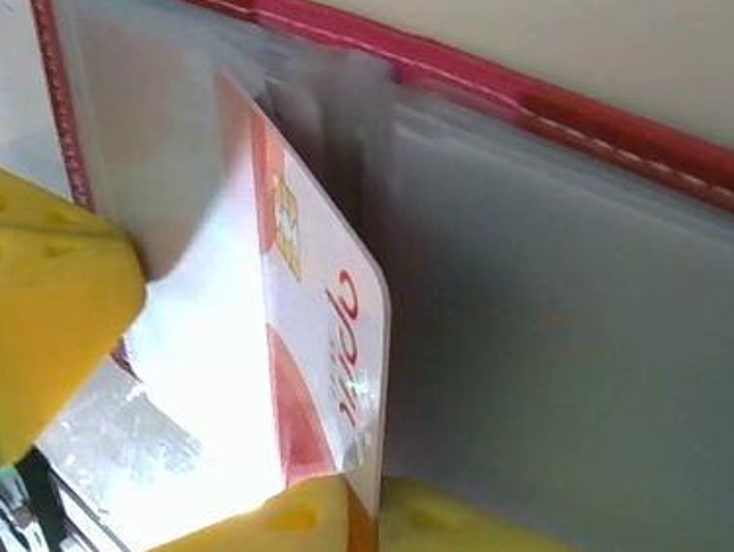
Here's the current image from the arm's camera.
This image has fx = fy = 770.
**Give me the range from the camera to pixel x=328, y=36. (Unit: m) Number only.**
0.095

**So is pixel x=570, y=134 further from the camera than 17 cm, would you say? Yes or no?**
No

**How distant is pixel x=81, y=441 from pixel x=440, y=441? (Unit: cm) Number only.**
19.2

